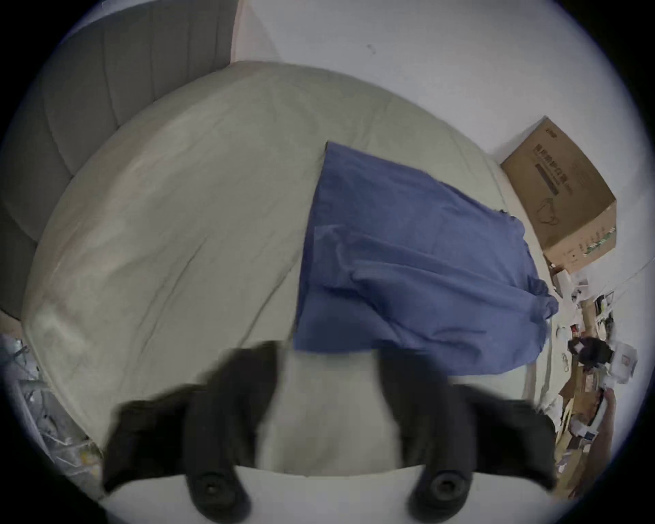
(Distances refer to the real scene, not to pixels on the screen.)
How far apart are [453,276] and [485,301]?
0.081 m

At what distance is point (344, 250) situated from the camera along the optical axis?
18.5 cm

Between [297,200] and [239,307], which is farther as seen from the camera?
[297,200]

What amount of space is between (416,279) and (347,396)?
13.4 centimetres

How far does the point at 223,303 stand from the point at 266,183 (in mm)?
139

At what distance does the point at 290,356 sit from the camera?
0.453ft

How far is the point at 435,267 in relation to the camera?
21.1 cm

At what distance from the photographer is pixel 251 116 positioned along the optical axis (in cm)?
26.0

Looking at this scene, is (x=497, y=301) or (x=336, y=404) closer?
(x=336, y=404)

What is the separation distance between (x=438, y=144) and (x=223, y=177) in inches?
21.56

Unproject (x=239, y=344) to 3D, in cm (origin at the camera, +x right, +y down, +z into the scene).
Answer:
(-6.8, 6.2, 13.1)

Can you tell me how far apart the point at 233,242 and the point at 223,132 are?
20.6cm

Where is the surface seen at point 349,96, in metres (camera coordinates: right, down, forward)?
(0.061, -0.470, 0.411)

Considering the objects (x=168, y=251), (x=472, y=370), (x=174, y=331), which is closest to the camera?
(x=174, y=331)

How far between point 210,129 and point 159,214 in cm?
17.6

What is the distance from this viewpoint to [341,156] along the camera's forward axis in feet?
0.838

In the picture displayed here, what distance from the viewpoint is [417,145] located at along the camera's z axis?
36.5 centimetres

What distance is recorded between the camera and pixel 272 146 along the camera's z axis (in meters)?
0.232

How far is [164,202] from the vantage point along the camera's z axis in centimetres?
15.9

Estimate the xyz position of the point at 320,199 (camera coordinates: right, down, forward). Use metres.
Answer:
(-0.009, -0.072, 0.211)

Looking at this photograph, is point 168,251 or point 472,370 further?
point 472,370

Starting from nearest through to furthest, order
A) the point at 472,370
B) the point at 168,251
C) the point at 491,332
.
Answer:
the point at 168,251
the point at 472,370
the point at 491,332

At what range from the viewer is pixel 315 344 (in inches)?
5.68
